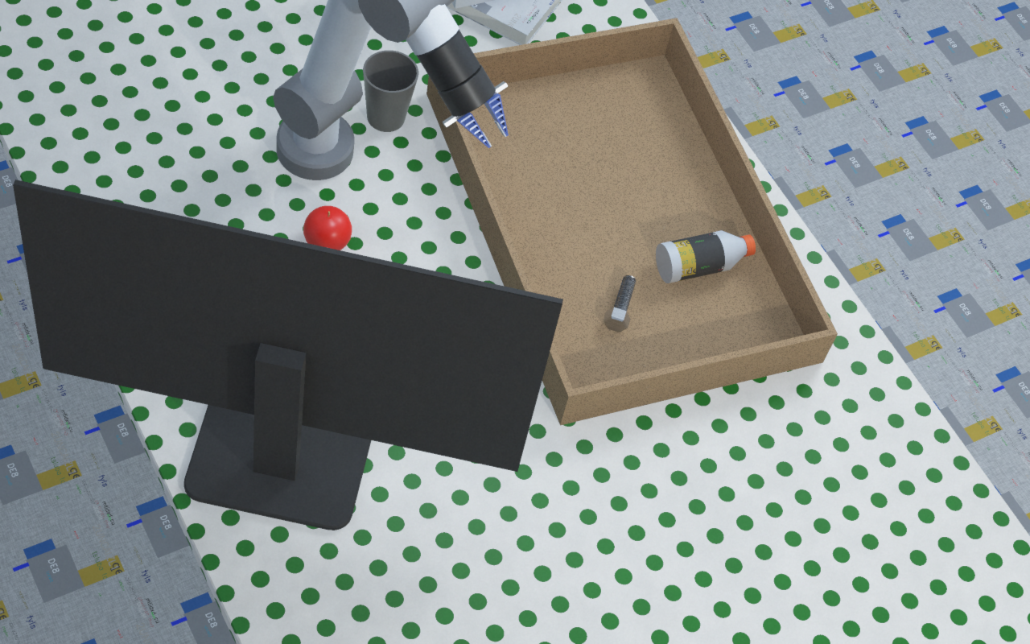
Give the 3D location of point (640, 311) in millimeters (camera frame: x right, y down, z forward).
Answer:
(178, -15, 2568)

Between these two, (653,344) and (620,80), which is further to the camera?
(620,80)

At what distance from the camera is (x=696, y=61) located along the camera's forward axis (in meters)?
2.75

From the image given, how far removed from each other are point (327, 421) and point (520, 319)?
0.37m

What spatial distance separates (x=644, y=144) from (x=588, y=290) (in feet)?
0.96

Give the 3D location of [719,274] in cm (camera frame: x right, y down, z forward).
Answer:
(29.6, -6.9, 262.2)

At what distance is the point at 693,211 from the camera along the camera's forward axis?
8.794 ft

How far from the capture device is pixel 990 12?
411.3 centimetres

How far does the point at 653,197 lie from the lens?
8.809ft

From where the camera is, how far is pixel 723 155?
271.6 centimetres

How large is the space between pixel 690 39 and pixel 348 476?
1.89 m

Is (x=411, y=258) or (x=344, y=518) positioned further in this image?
(x=411, y=258)

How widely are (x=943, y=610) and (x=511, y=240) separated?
0.76 m

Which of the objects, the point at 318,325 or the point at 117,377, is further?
the point at 117,377

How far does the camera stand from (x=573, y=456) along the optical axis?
7.959 feet

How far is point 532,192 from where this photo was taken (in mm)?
2661

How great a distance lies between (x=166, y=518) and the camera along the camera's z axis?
10.346 ft
